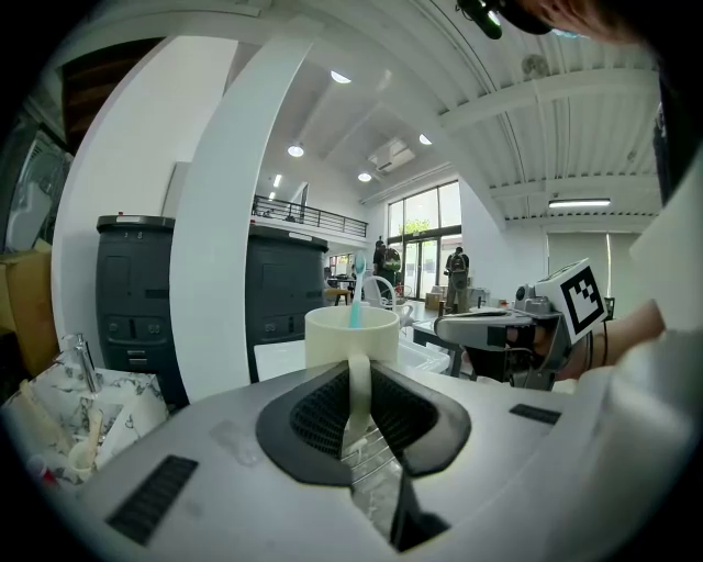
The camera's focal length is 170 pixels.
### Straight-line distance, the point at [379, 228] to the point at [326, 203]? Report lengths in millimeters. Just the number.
2333

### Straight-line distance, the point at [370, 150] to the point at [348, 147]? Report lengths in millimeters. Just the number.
733

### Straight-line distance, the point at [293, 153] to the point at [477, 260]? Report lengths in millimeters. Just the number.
6256

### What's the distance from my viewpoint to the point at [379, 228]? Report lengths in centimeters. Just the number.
660.1

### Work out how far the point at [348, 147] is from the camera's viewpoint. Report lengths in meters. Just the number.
4.560

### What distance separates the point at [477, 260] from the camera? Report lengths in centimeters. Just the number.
391.4

